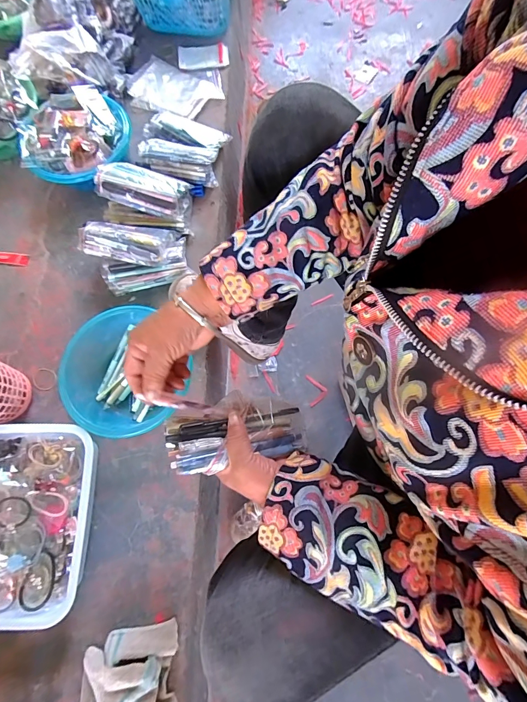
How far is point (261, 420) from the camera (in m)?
0.393
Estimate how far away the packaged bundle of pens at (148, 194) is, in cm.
71.3
